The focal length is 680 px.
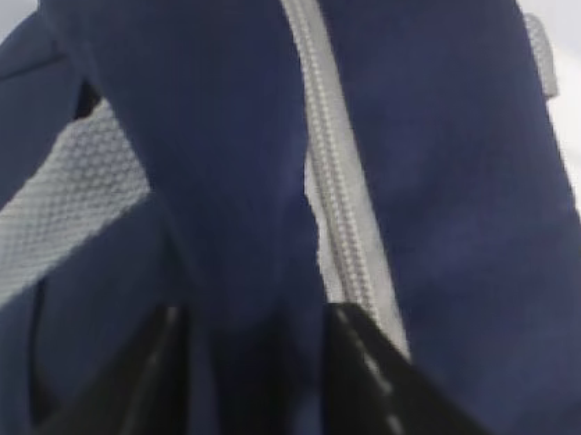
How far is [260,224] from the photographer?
0.114 metres

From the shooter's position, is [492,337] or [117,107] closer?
[117,107]

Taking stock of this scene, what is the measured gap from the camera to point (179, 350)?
0.103 meters

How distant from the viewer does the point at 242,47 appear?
11.5cm

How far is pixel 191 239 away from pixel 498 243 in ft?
0.250

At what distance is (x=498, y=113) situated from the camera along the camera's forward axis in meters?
0.155

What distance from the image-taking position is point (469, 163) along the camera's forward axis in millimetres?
151

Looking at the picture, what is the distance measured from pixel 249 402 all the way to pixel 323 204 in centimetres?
3.7

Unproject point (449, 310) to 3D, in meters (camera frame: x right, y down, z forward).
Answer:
(0.033, 0.019, 0.147)

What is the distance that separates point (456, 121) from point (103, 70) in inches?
3.09

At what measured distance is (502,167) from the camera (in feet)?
0.510

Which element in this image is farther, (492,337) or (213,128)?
(492,337)

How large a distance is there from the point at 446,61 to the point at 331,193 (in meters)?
0.044

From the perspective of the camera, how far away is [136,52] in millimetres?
108

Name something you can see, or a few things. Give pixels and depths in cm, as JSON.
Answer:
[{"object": "navy fabric", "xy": [253, 328], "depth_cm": 11.4}, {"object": "zipper", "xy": [334, 168], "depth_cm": 12.6}]

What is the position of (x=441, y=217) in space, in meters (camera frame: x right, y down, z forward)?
(0.032, 0.000, 0.147)

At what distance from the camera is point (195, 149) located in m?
0.110
